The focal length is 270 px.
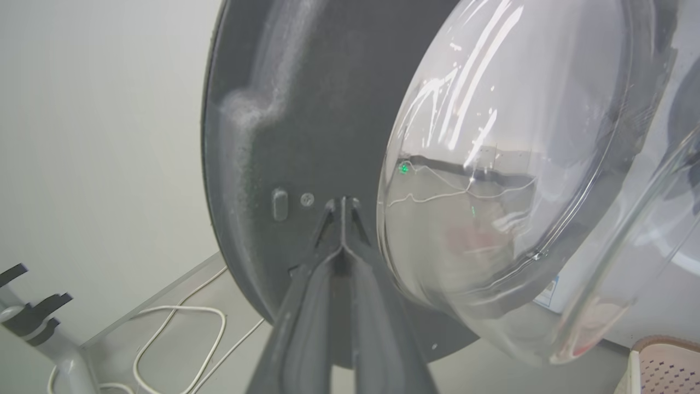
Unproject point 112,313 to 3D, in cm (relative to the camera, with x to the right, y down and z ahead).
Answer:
(-69.8, 36.4, 77.3)

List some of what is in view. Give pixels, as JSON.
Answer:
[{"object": "grey stand", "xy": [33, 323]}]

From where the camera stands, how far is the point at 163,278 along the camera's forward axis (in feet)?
2.873

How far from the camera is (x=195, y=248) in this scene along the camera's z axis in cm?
94.0

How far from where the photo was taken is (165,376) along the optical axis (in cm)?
63.3

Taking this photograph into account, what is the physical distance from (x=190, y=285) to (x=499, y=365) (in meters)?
0.934

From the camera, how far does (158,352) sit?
0.697 m

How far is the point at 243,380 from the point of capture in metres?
0.597

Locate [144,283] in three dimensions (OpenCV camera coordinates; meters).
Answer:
(-0.640, 0.292, 0.831)

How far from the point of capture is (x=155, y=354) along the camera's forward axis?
0.693 meters

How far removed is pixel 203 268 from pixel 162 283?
138 millimetres

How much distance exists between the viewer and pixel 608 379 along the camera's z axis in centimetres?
45.3

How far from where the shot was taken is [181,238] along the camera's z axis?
35.13 inches
